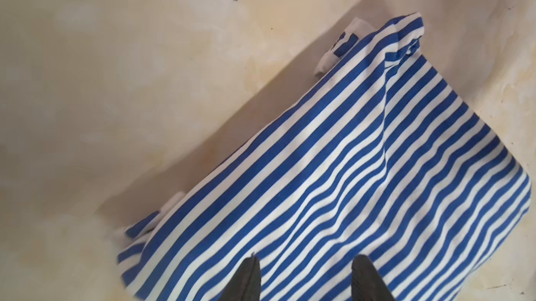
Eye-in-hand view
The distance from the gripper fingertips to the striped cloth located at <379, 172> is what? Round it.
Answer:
about 8 cm
